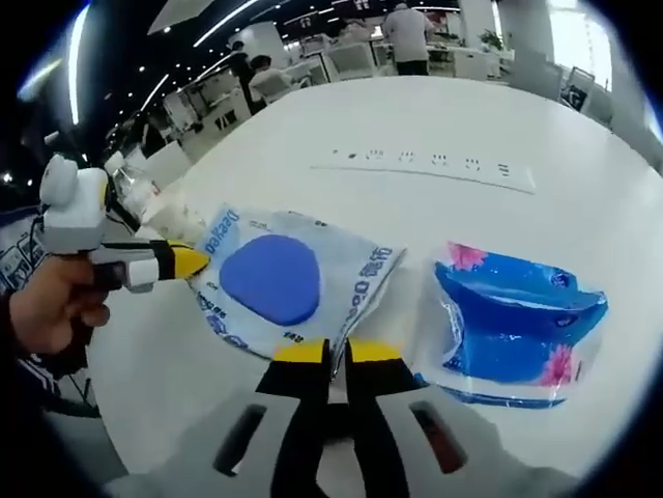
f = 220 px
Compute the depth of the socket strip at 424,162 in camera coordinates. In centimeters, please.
Somewhere near 23.3 centimeters.

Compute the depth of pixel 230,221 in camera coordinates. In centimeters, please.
Somewhere near 22.9 centimeters.

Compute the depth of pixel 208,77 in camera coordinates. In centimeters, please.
Somewhere near 313.6 centimeters.

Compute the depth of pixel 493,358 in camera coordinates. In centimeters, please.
Somewhere near 9.5 centimeters.

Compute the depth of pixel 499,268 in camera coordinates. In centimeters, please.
Somewhere near 12.3 centimeters.

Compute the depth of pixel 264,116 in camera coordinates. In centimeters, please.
Somewhere near 59.3 centimeters.

